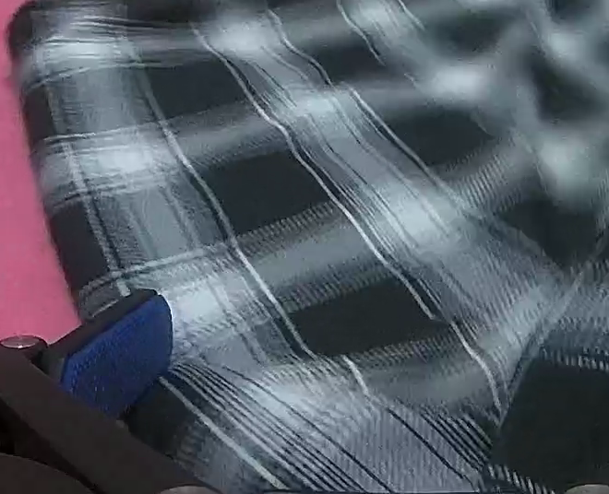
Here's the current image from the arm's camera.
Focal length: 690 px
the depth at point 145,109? about 0.215 metres
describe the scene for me A black, grey and white plaid fabric item fills most of the view, with some folds on the right. It's lying on a pink surface that shows along the left edge. Part of a gripper reaches in at the lower left, by the edge of the fabric.
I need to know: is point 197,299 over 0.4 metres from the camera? no
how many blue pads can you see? There is one blue pad in view.
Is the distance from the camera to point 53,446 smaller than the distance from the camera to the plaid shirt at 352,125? yes
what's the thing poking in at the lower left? It's a dark gripper finger with a blue textured pad on it.
